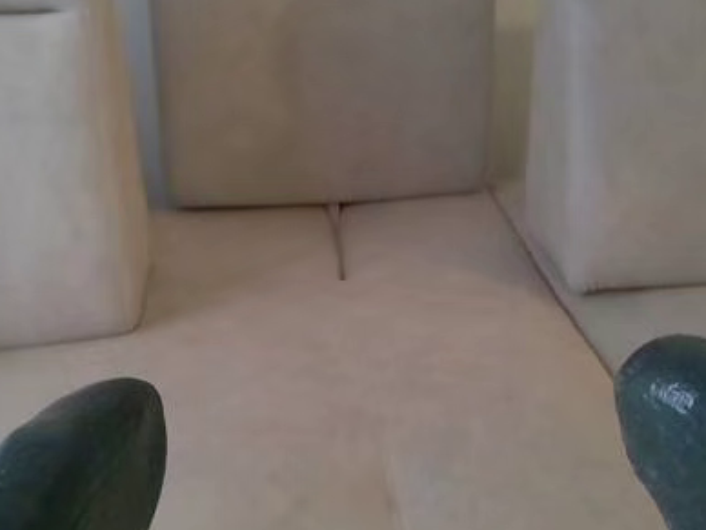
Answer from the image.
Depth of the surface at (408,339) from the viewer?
about 92.0 cm
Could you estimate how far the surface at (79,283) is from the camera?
about 90.5 cm
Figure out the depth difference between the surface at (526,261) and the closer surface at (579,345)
about 18.9 cm
